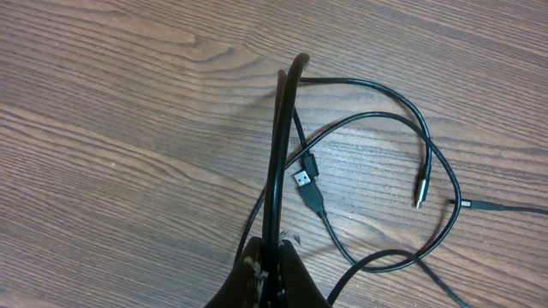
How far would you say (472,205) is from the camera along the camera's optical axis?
268mm

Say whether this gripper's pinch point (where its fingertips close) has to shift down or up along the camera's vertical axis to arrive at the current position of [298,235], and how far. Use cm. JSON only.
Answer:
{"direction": "down", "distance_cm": 4.3}

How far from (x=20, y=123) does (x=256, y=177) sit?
0.752ft

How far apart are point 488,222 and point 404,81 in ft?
0.525

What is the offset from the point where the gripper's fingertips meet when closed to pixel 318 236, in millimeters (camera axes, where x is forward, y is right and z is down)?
(167, 42, 44)

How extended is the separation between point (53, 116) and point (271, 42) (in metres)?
0.221

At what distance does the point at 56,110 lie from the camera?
0.263 metres

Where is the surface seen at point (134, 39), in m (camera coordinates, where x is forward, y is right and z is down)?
(0.270, -0.137, -0.113)

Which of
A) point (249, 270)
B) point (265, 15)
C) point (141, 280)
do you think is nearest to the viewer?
point (249, 270)

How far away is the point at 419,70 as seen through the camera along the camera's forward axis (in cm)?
27.6

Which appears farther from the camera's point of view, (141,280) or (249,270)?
(141,280)

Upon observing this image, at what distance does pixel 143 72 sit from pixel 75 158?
0.104 m

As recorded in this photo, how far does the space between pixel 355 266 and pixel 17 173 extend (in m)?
0.330

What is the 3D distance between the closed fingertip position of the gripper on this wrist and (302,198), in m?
0.170

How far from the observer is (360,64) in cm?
27.5

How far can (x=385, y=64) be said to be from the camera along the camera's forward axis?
27.6 centimetres

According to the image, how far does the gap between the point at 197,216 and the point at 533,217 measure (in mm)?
325

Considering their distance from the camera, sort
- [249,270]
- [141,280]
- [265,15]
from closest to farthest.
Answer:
[249,270] → [141,280] → [265,15]

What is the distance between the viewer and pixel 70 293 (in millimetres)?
253

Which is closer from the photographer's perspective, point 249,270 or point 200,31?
point 249,270

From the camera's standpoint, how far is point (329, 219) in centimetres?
26.4

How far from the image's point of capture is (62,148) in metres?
0.261

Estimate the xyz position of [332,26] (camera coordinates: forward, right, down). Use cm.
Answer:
(27.7, 5.8, -12.9)

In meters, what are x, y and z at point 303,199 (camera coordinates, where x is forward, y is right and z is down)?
(0.261, 0.027, 0.042)

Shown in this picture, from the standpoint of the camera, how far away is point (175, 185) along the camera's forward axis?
0.858 ft

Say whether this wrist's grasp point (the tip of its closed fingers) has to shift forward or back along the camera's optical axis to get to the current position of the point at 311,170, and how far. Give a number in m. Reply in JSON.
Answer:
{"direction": "forward", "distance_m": 0.165}
